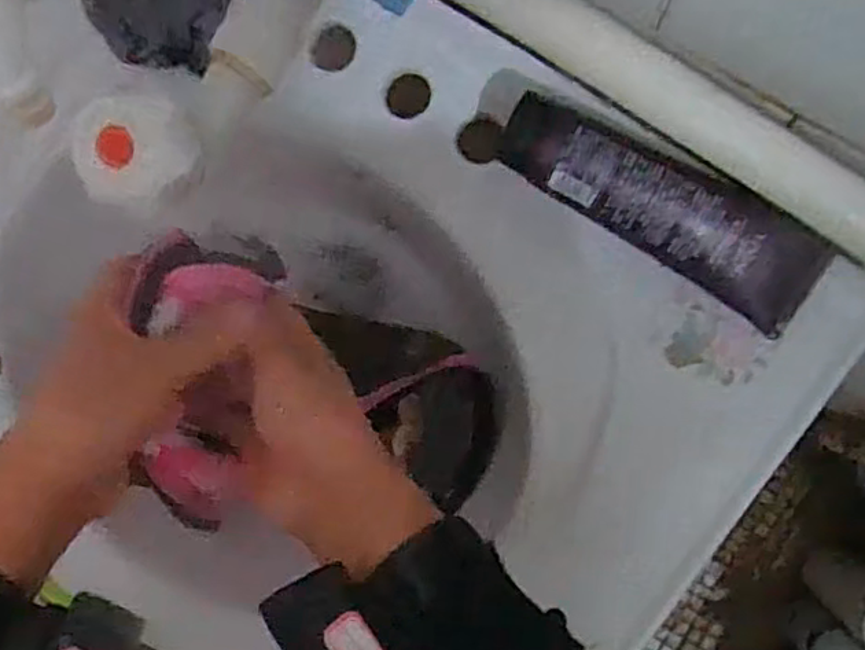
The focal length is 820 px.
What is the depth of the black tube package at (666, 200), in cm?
45.0
